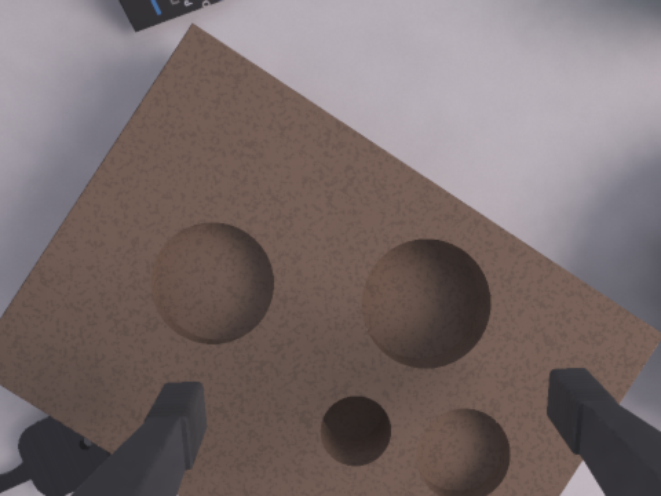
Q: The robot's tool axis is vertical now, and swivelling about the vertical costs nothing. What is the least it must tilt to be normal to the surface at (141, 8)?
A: 40°
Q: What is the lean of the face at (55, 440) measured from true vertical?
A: 90°
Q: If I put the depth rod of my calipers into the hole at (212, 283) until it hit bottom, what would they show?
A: 0.008 metres
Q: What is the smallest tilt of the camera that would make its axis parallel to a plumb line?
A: 1°
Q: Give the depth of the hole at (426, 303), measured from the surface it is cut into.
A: 0.014 metres
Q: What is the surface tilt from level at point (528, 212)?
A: 0°
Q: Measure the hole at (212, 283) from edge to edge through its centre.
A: 0.034 metres
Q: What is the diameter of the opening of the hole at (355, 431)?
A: 0.020 metres
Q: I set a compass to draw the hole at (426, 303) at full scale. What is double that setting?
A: 0.037 metres
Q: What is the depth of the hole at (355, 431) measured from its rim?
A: 0.023 metres
